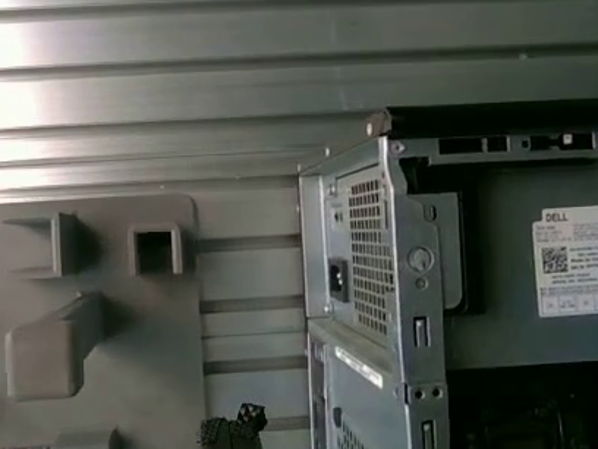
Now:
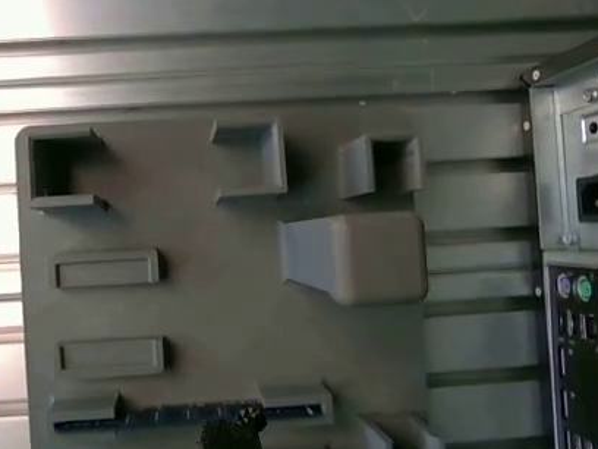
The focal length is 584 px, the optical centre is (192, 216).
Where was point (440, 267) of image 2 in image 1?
[220, 331]
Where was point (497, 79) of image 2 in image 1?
[278, 166]
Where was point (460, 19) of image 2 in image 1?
[243, 114]
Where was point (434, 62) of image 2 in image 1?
[219, 152]
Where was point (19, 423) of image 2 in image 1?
out of view
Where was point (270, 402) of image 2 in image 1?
out of view
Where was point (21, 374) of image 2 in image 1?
out of view
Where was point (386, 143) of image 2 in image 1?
[149, 233]
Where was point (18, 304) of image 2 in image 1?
out of view
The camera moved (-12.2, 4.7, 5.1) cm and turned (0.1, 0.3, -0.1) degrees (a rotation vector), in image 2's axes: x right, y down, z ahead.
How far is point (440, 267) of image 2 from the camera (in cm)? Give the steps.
In image 1: (220, 331)
Lens distortion: small
Corrected for the turn = (220, 331) rotated by (-0.1, -0.3, 0.1) degrees = (217, 332)
Shift in x = 217 - 440 = -223 px
Pixels from centre = 217 - 192 = 25 px
Depth = (focal length · move right - pixels from centre · move ahead) / shift = (584 · (-12.2) - 25 · 5.1) / (-223) = (-7124.8 - 127.5) / (-223) = -7252.3 / (-223) = 32.5 cm
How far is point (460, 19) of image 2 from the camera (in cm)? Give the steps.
In image 1: (243, 114)
Lens distortion: small
Corrected for the turn = (243, 114) rotated by (-0.1, -0.3, 0.1) degrees = (240, 115)
Shift in x = 240 - 460 = -220 px
Pixels from centre = 240 - 192 = 48 px
Depth = (focal length · move right - pixels from centre · move ahead) / shift = (584 · (-12.2) - 48 · 5.1) / (-220) = (-7124.8 - 244.8) / (-220) = -7369.6 / (-220) = 33.5 cm
